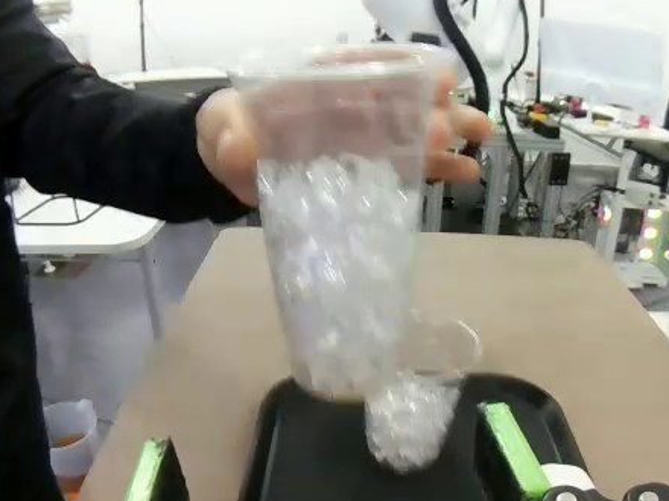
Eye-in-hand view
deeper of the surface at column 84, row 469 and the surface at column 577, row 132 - The surface at column 577, row 132
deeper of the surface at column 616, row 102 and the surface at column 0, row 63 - The surface at column 616, row 102
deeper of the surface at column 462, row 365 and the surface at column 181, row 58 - The surface at column 181, row 58
